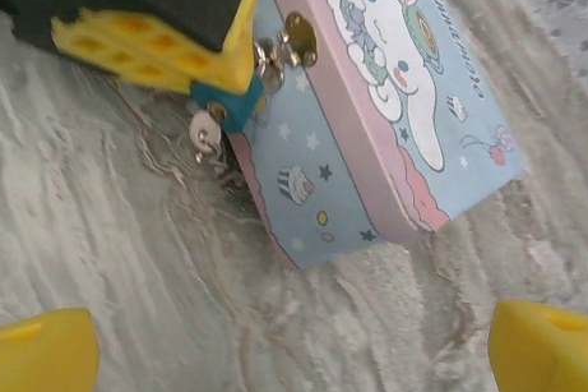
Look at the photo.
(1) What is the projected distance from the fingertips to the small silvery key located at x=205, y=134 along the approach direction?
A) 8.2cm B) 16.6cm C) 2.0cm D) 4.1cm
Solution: A
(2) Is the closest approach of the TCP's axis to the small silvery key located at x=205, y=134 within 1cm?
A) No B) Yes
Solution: A
